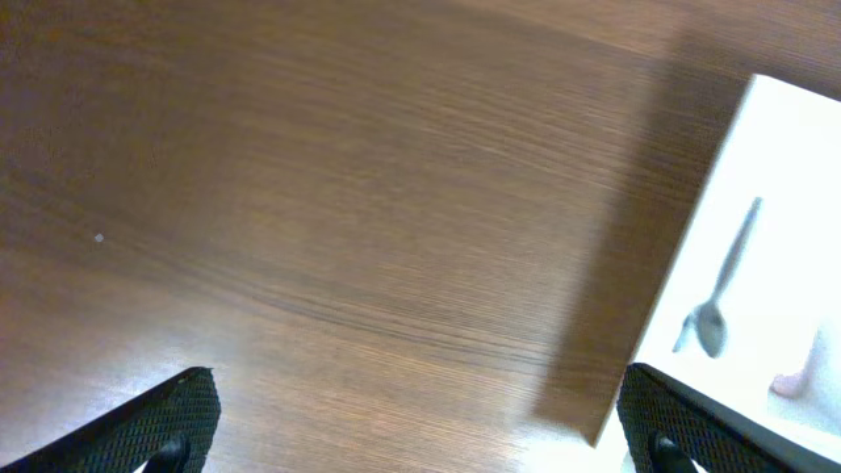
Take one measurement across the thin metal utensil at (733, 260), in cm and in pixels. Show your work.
True size ≈ 12.3 cm
Edge pixels: (700, 342), (760, 198)
Apparent size = √((760 − 700)² + (342 − 198)²) = 156 px
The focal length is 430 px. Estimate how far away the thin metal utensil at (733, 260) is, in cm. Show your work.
Distance from the camera = focal length × true size ÷ apparent size = 430 × 12.3 ÷ 156 = 33.9 cm
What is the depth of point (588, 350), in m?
0.353
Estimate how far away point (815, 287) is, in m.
0.336
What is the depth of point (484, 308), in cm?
34.8
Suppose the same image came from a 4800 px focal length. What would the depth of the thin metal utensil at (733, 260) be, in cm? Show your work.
Distance from the camera = focal length × true size ÷ apparent size = 4800 × 12.3 ÷ 156 = 378.5 cm
